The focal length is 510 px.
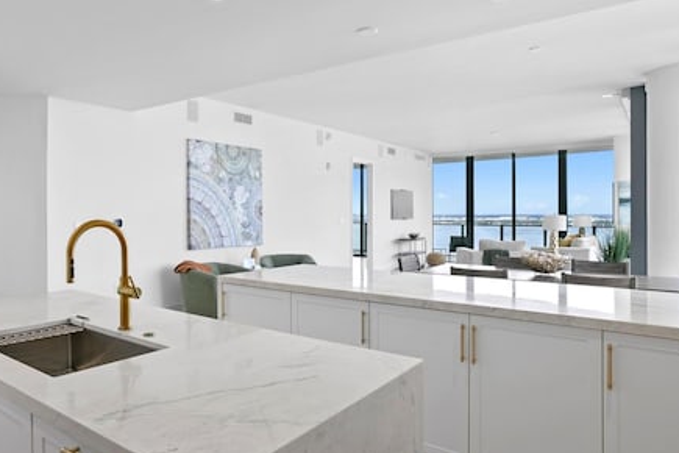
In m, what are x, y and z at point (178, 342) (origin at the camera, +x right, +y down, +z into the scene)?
(-0.52, 0.37, 1.58)

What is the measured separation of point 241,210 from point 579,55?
4.07 meters

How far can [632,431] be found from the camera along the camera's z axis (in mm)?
2053

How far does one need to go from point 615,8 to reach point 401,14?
1.77m

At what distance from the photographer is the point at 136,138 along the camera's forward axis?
5.26 m

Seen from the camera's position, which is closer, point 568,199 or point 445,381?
point 445,381

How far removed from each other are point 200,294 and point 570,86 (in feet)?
15.3

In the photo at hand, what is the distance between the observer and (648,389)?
201cm

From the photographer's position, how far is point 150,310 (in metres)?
2.05

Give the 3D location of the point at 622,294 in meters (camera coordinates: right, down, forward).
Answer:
(1.32, 0.32, 2.60)

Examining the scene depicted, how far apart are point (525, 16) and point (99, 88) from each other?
11.1 ft

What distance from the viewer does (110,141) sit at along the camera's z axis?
501 cm

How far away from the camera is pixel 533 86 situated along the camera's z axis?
5.94 meters

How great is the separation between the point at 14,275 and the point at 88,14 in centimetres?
288

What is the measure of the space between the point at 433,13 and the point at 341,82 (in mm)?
2647

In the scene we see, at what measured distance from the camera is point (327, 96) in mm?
6077

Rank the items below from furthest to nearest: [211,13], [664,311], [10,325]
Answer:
1. [211,13]
2. [664,311]
3. [10,325]

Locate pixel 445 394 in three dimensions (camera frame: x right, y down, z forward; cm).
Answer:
(47, 77, 243)

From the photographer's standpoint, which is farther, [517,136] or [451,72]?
[517,136]

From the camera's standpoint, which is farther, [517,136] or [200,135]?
[517,136]

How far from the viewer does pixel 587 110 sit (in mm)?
7366

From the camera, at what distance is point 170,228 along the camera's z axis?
5596mm

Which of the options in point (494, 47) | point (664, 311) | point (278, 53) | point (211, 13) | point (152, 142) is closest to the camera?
point (664, 311)
